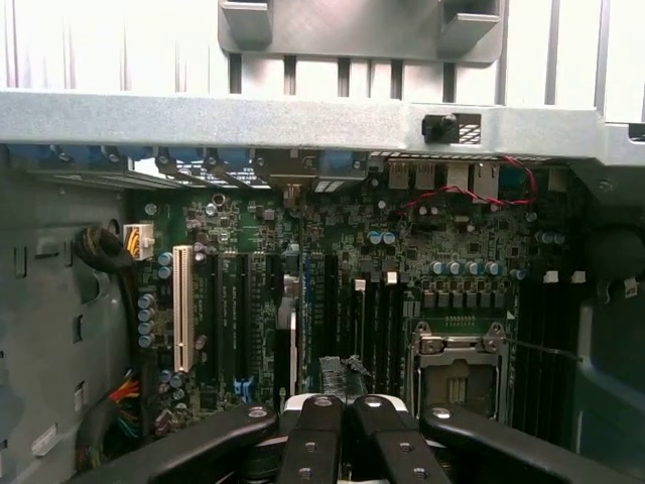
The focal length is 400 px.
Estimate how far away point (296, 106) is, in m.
0.126
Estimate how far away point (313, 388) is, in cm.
28.3
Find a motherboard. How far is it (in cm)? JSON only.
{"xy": [258, 287], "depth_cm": 28.1}
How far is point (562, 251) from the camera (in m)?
0.287
